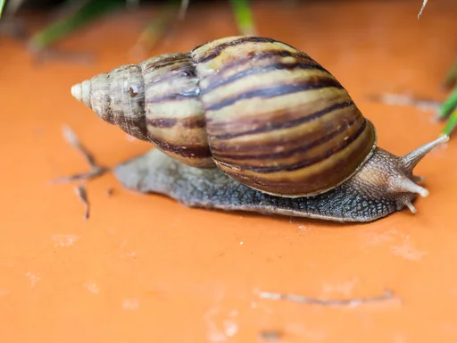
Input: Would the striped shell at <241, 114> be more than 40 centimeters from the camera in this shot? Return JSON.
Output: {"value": false}
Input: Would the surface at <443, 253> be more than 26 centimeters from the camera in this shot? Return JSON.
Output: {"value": false}
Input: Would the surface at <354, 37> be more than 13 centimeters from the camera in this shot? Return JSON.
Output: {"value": true}
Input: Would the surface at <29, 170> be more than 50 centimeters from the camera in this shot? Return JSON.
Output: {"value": false}
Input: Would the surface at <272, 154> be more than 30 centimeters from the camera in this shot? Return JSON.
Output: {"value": false}
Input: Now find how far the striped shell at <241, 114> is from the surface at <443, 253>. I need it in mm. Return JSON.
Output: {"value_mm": 53}
